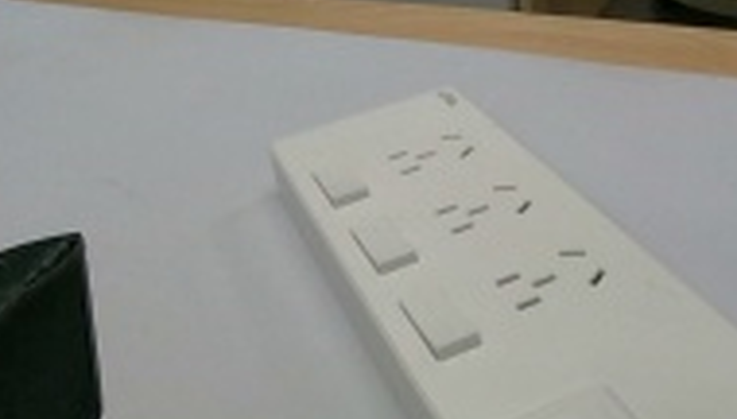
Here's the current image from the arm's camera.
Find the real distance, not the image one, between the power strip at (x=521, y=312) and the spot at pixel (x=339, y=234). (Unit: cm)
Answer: 7cm
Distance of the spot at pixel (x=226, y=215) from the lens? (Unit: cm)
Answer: 36cm
